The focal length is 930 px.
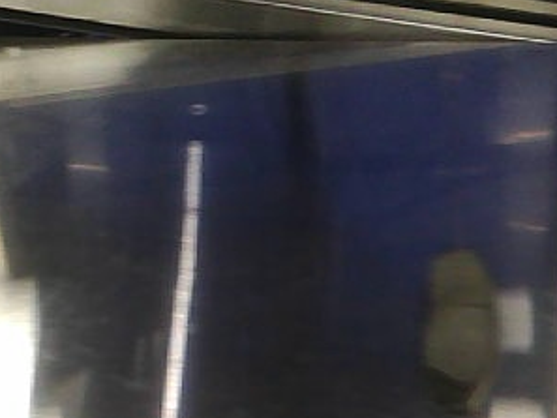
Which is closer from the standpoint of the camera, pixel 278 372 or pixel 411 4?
pixel 278 372

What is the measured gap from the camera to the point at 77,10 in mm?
793

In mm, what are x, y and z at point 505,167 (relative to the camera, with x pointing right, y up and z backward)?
(145, 26, -595)

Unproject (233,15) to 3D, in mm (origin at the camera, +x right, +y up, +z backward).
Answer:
(-37, 158, -774)

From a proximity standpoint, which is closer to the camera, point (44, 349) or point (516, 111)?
point (44, 349)

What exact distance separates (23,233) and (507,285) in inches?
11.26

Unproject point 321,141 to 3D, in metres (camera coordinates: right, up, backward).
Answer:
(0.029, 0.046, -0.636)

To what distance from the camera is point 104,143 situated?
0.65 meters

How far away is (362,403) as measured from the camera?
1.412 ft

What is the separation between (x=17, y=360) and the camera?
1.535ft

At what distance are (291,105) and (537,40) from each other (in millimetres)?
215

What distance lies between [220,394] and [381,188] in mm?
199

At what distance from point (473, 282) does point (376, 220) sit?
92 millimetres

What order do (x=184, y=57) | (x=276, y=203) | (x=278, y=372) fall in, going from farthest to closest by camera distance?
(x=184, y=57)
(x=276, y=203)
(x=278, y=372)

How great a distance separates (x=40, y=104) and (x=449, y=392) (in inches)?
16.10

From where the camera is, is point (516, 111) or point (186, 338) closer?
point (186, 338)

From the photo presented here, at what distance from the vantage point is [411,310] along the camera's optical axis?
48.4 centimetres

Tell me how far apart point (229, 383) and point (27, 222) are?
197 millimetres

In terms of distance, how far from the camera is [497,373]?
441 millimetres

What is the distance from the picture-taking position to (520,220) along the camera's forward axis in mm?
547

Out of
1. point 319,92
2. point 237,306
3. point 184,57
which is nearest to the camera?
point 237,306

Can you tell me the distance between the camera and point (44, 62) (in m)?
0.76

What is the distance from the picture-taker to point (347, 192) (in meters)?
0.58
